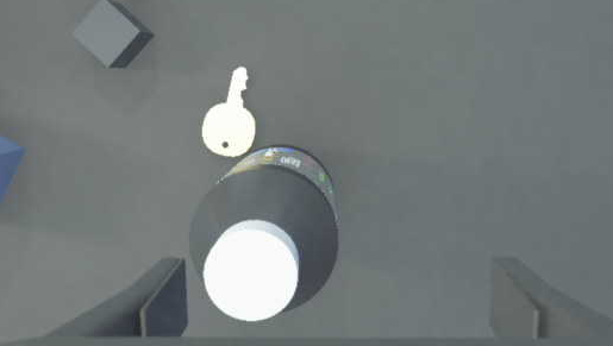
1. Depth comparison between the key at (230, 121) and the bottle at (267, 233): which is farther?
the key
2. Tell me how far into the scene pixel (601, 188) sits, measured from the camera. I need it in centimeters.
30.6 cm
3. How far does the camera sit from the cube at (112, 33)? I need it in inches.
11.0 in
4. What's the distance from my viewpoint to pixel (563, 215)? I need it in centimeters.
30.9 cm
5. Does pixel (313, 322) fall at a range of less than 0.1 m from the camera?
nope
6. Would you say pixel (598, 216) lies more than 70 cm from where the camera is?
nope
